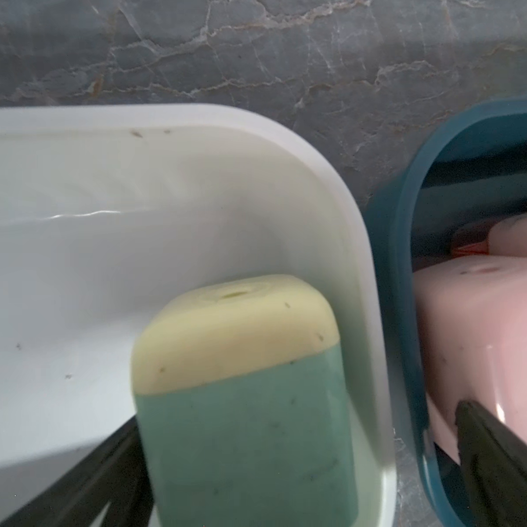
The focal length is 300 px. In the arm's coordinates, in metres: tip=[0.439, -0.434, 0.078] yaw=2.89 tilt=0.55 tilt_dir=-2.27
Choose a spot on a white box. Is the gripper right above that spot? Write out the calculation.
White box: at (110, 204)
Spot straight below the gripper: (307, 422)
Gap right in the image ≈ -0.076 m
Gap up in the image ≈ 0.073 m
Image right, in the arm's axes = (cos(yaw), sin(yaw)) = (cos(2.89), sin(2.89)) = (-0.969, 0.249)
Image up, in the arm's axes = (-sin(yaw), cos(yaw)) = (-0.249, -0.969)
Move = gap right × image right + gap up × image up = -0.076 × (-0.969, 0.249) + 0.073 × (-0.249, -0.969) = (0.055, -0.090) m
Goal = tip + move = (0.439, -0.434) + (0.055, -0.090) = (0.494, -0.524) m
Distance to move = √(0.055² + (-0.090)²) = 0.105 m
Lined up (within 0.02 m)? 0.105 ≥ 0.02, so no
